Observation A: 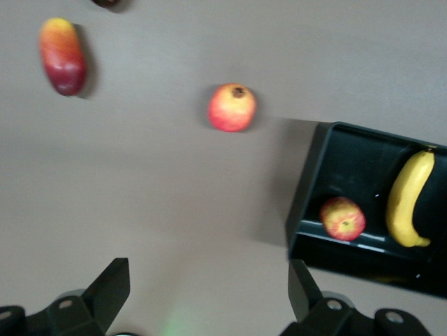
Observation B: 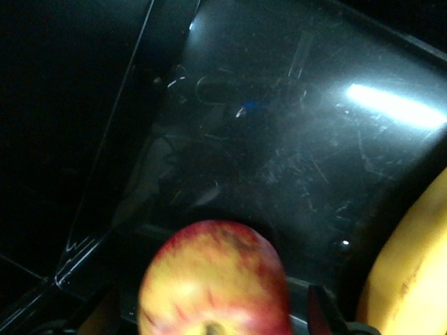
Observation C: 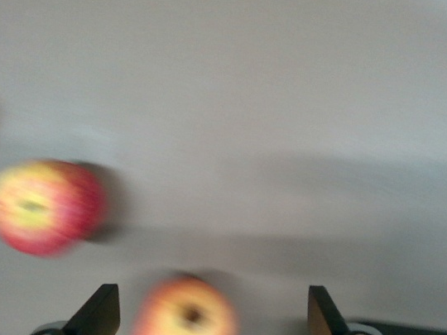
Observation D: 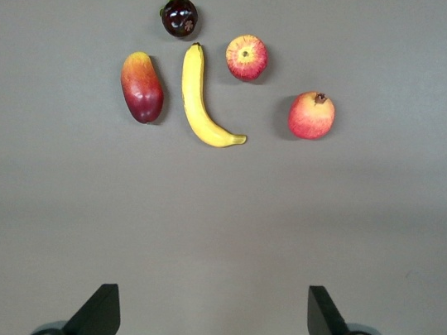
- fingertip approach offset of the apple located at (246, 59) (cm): 36.9
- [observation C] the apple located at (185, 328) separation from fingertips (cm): 7.3
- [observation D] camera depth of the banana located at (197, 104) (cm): 55.8
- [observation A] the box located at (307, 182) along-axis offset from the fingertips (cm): 27.8
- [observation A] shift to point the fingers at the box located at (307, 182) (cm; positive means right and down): (14.3, -2.0)
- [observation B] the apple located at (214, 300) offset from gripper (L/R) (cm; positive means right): 0.2
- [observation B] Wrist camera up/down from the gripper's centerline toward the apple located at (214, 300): up
